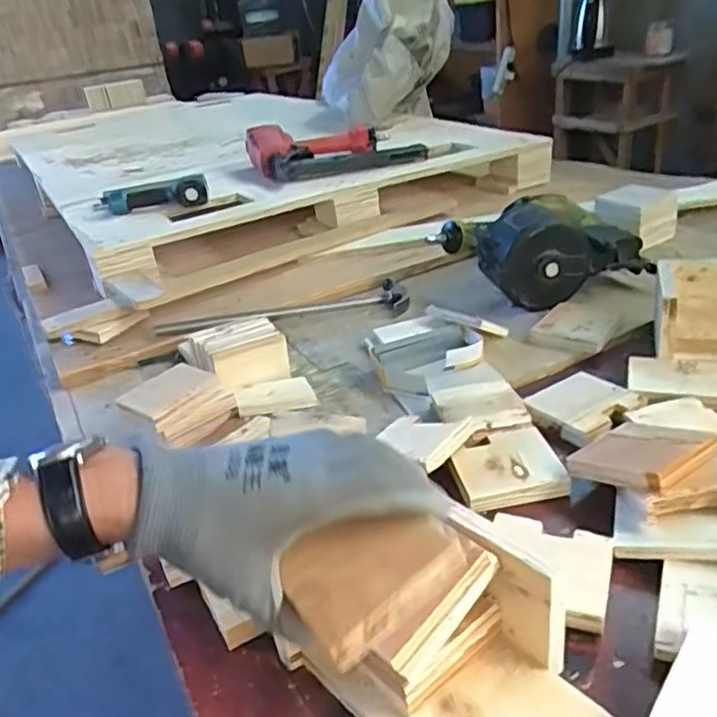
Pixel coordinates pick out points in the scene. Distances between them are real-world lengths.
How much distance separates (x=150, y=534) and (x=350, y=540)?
0.347 feet

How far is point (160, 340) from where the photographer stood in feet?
2.945

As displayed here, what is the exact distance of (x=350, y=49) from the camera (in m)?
1.786

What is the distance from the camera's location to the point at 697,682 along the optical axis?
380mm

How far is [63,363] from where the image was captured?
88.2 cm

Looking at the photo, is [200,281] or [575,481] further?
[200,281]

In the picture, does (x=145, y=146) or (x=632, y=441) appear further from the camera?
(x=145, y=146)

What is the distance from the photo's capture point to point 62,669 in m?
1.188

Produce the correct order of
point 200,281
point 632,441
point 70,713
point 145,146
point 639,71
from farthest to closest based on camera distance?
point 639,71 > point 145,146 > point 70,713 > point 200,281 > point 632,441

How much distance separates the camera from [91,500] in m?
0.340

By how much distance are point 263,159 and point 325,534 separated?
1.051 meters

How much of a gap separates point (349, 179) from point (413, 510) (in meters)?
0.975

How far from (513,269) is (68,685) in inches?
41.12

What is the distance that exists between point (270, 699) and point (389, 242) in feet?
2.657

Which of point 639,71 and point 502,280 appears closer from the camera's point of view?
point 502,280

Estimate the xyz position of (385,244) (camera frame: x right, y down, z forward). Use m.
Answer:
(0.045, -0.191, 1.120)

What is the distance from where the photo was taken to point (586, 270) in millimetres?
894

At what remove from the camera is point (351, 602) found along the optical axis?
339 mm

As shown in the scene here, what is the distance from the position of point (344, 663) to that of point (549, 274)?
660 millimetres

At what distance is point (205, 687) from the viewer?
44.8 centimetres

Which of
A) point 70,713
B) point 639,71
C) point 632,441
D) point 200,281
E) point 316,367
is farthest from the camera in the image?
point 639,71

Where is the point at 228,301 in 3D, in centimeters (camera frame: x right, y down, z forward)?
(-19.4, -8.5, 98.8)

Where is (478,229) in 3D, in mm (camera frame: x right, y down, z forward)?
(167, -180, 929)
